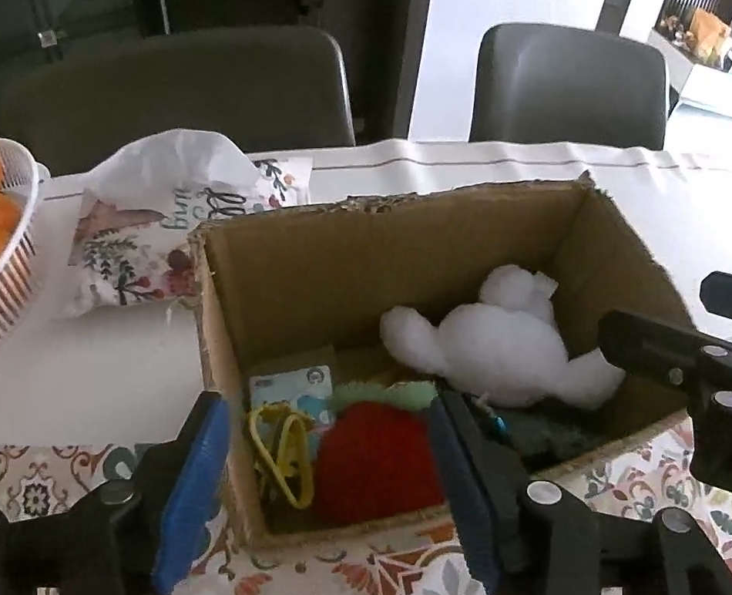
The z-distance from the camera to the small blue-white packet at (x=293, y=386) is 287 mm.
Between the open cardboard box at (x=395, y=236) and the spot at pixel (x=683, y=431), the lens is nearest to the open cardboard box at (x=395, y=236).
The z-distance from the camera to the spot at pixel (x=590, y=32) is 541 mm.
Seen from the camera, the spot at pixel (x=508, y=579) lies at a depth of 69 mm.
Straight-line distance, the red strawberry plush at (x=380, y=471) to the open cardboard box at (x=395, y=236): 124 mm.
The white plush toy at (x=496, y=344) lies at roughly 265 mm from the camera.
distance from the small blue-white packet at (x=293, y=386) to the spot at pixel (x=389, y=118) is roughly 1375 mm
